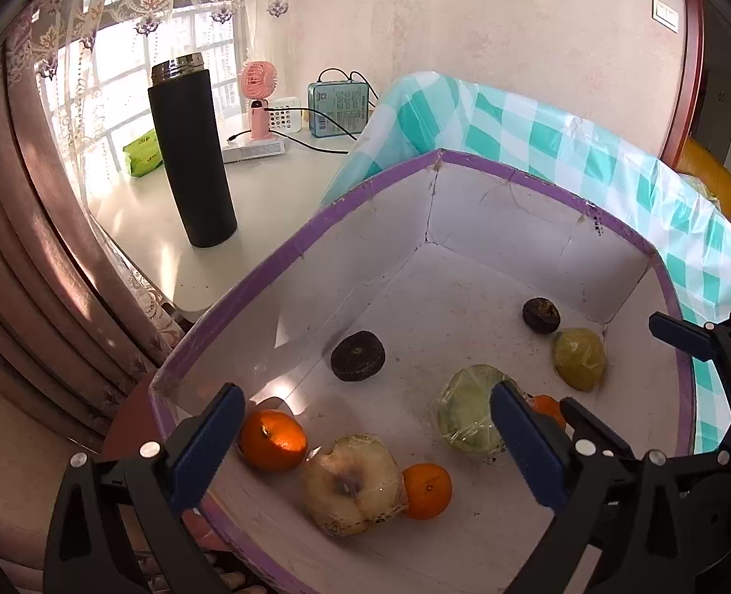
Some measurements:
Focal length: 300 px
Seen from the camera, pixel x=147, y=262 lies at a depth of twelve inches.
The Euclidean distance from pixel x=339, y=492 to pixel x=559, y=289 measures eleven inches.
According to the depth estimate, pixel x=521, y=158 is fifteen inches from the camera.
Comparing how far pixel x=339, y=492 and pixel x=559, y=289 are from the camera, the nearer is pixel x=339, y=492.
